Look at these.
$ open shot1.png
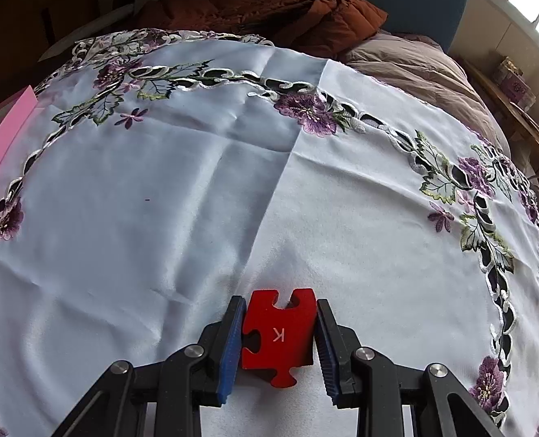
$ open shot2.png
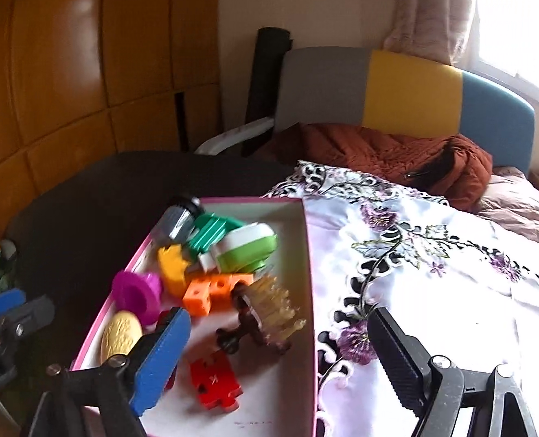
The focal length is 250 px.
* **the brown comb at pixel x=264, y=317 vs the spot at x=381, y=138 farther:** the spot at x=381, y=138
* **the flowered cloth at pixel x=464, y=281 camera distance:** 0.237 m
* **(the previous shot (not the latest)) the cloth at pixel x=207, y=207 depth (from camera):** 0.143 m
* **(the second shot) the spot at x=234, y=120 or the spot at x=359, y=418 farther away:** the spot at x=234, y=120
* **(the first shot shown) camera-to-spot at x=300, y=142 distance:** 0.182 m
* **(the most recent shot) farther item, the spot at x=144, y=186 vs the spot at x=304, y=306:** the spot at x=144, y=186
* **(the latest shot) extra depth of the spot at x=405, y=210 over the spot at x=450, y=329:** 0.186 m
